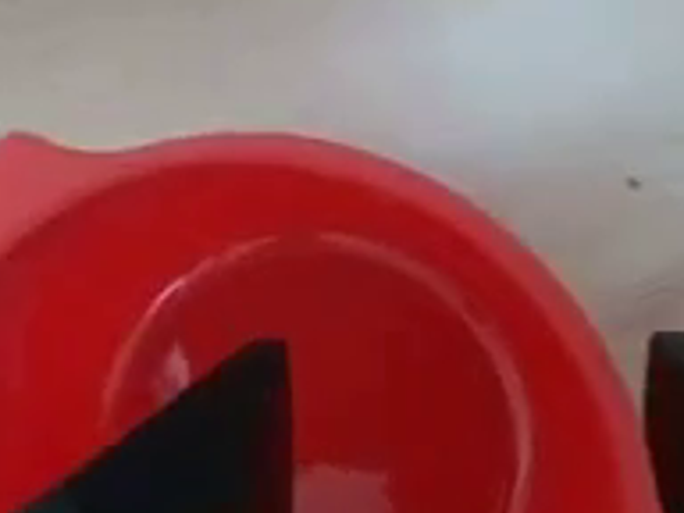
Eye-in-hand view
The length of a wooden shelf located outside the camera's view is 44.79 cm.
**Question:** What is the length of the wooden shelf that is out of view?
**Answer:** The wooden shelf is stated to be 44.79 cm long.

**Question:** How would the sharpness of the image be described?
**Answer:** Soft and somewhat blurry.

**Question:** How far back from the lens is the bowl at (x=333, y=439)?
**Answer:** 16.6 cm.

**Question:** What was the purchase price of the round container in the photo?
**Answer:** The photo does not show the price of the container, so it cannot be determined.

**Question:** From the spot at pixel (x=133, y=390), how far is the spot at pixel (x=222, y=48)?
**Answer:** 5.2 cm.

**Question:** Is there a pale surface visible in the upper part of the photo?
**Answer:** Yes, a pale surface is visible in the upper part of the photo.

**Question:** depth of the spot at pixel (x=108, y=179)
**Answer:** 12.2 cm.

